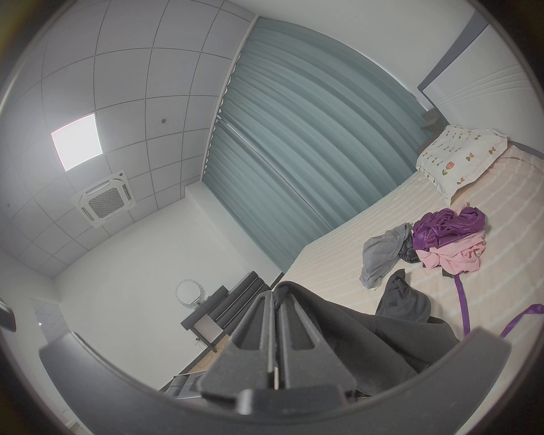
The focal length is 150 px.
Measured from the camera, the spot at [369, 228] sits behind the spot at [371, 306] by 0.48 m.
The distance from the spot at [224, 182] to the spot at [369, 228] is 2.64 m.
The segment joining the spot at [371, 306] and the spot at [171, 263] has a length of 3.18 m.
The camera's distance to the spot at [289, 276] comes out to 1.39 m.
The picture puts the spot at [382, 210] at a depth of 0.93 m.
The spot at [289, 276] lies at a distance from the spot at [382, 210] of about 1.01 m.
